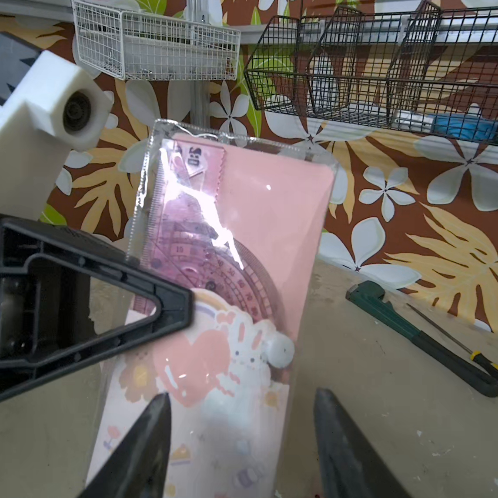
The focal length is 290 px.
- delta to the pink ruler at x=181, y=194 (gripper frame): 0.027 m left, 0.047 m up and 0.064 m forward.
